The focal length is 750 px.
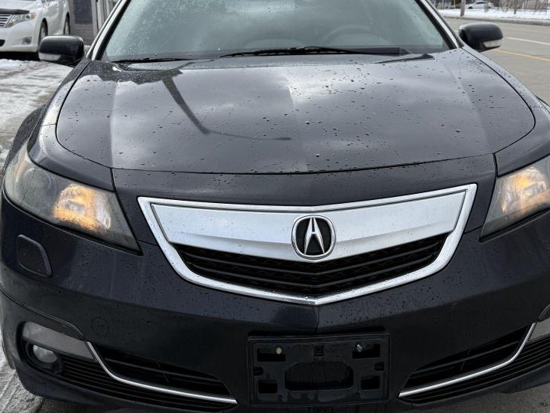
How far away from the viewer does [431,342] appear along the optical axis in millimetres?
1937

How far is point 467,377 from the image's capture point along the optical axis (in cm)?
205

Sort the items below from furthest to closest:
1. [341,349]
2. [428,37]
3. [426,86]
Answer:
1. [428,37]
2. [426,86]
3. [341,349]

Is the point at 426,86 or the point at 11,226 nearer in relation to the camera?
the point at 11,226

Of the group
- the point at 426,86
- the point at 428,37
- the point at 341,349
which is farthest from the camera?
the point at 428,37

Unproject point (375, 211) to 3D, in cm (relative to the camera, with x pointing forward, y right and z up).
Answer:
(193, 26, -1)

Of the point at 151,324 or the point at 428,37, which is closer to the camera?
the point at 151,324

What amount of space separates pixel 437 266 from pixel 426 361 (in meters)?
0.25

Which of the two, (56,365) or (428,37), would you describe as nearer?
(56,365)

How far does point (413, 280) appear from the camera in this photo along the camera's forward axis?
1.92m

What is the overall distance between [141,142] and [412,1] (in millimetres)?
1954

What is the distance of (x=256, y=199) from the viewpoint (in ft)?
6.28

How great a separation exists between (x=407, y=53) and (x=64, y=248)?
173 cm

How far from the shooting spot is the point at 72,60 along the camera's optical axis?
3644 mm

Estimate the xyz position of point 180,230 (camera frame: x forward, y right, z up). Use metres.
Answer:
(1.92, -0.24, -0.06)

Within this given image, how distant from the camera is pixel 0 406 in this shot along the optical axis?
8.22 feet

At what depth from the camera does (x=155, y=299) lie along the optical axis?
190 centimetres

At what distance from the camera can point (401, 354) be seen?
1.93 metres

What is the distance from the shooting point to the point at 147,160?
6.83 feet

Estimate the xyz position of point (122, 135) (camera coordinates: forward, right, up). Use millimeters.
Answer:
(2236, -459, 214)

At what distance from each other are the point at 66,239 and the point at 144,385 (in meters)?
0.45

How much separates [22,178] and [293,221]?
881 mm

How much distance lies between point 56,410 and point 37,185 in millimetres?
842
